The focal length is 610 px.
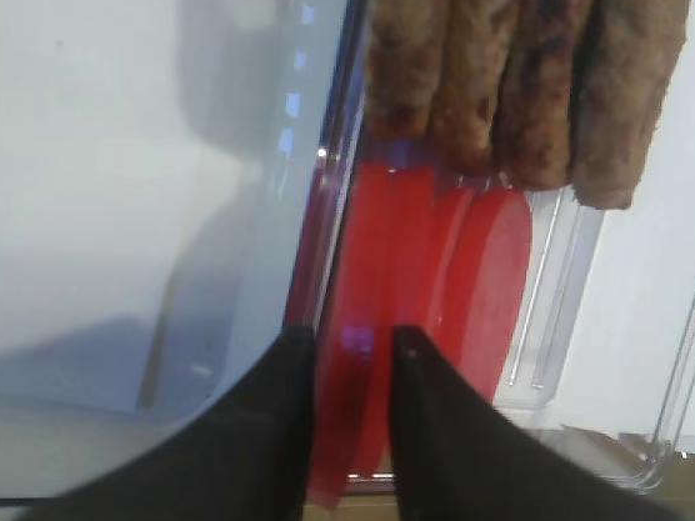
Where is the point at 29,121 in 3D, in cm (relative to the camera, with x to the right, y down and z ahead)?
(-8.1, -3.5, 15.7)

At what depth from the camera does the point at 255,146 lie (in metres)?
0.179

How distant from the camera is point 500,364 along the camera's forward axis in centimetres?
20.9

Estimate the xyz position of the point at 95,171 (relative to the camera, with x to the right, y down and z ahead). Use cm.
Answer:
(-6.7, -2.4, 16.5)

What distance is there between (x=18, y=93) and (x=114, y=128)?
0.077 ft

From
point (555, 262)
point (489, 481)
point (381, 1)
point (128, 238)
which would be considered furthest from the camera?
point (555, 262)

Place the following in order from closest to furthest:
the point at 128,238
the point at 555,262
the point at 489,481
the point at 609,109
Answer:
1. the point at 489,481
2. the point at 609,109
3. the point at 128,238
4. the point at 555,262

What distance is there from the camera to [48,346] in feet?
0.557

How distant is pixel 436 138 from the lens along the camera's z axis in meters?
0.146

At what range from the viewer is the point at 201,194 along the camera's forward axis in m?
0.176

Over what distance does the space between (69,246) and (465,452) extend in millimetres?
132

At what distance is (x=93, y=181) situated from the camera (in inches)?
6.51

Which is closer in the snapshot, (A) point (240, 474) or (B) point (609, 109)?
(A) point (240, 474)

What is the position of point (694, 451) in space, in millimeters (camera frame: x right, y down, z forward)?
(163, 90, 288)

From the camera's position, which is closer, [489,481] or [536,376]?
[489,481]

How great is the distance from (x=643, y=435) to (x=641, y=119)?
0.174m

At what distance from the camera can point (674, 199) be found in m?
0.249

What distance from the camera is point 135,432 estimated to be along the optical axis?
0.601 ft

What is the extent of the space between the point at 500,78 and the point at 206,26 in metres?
0.083

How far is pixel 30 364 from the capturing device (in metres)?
0.169

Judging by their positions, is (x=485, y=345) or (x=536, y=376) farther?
(x=536, y=376)

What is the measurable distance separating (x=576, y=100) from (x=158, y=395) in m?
0.143

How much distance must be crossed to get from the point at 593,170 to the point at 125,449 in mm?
155
